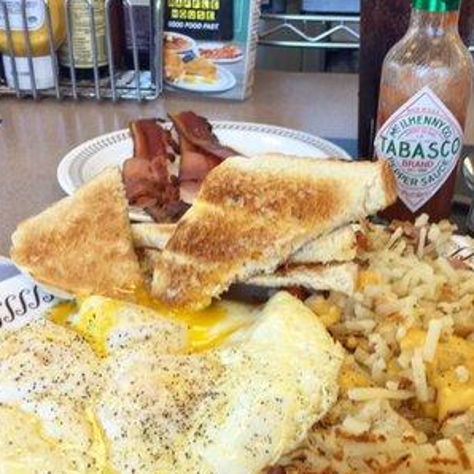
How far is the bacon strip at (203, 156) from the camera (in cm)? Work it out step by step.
Opposite edges: (170, 114), (219, 164)
True size ≈ 4.4 cm
Size in pixels = √((219 − 170)² + (164 − 114)²) = 70 px
Focal length ≈ 740 px
Depth = focal length × true size ÷ size in pixels = 740 × 4.4 ÷ 70 = 46.5 cm
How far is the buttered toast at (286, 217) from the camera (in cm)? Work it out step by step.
Opposite edges: (152, 294), (387, 163)
True size ≈ 13.0 cm
Size in pixels = √((387 − 152)² + (294 − 163)²) = 269 px
Depth = focal length × true size ÷ size in pixels = 740 × 13.0 ÷ 269 = 35.8 cm
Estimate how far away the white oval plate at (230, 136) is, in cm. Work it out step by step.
Opposite edges: (58, 182), (350, 158)
True size ≈ 20.7 cm
Size in pixels = √((350 − 58)² + (182 − 158)²) = 293 px
Depth = focal length × true size ÷ size in pixels = 740 × 20.7 ÷ 293 = 52.3 cm
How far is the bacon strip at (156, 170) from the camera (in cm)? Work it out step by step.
Opposite edges: (145, 118), (158, 222)
True size ≈ 6.4 cm
Size in pixels = √((158 − 145)² + (222 − 118)²) = 105 px
Depth = focal length × true size ÷ size in pixels = 740 × 6.4 ÷ 105 = 45.1 cm
